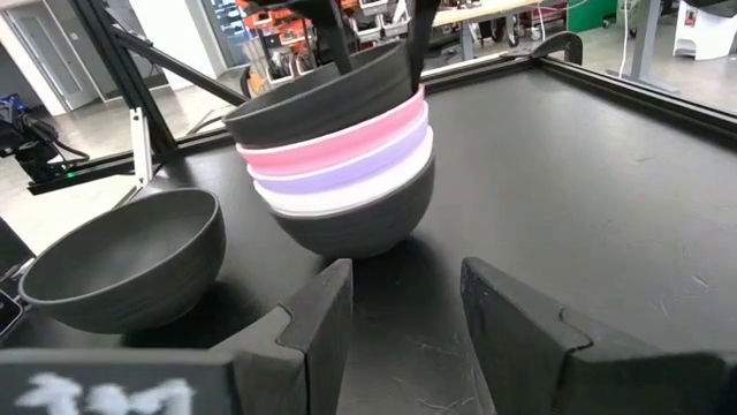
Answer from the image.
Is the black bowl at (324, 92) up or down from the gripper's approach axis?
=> up
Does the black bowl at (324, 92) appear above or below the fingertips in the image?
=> above
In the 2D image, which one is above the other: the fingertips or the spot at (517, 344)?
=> the fingertips
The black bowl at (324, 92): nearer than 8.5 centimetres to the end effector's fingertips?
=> nope
